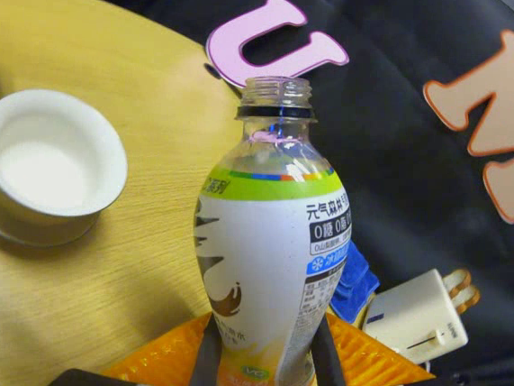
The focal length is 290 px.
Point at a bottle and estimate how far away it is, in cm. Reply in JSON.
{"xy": [271, 220], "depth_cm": 8.4}
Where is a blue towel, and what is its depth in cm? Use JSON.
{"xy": [359, 283], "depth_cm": 47.6}
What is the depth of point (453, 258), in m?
0.538
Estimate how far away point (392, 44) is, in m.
0.510
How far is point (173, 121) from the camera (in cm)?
34.4
